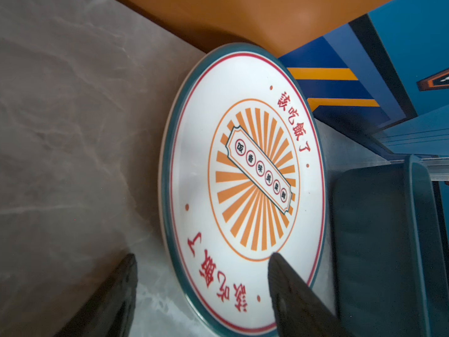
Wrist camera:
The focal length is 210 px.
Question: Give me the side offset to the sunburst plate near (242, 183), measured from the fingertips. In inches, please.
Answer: Best guess: 1.1 in right.

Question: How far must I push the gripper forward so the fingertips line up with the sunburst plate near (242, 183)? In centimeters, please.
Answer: I'd say 5.8 cm.

